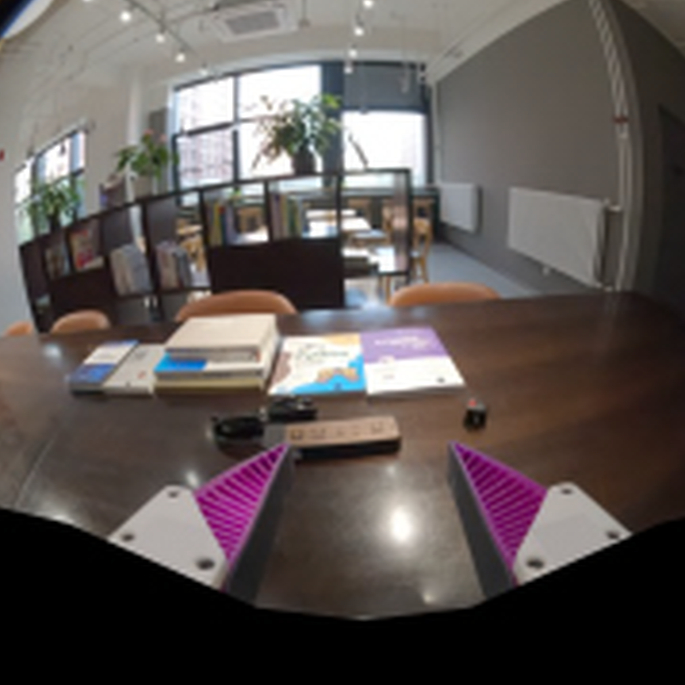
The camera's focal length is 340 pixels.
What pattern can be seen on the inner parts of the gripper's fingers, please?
Purple ribs or stripes
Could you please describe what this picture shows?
A two-fingered gripper is over a dark, shiny table with books, a power strip with a black cable and a small dark object on it, in a bright room with shelves, plants and large windows.
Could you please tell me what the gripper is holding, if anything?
The gripper is open and doesn't appear to be holding anything.
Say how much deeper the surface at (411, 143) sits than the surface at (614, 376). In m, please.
4.924 m.
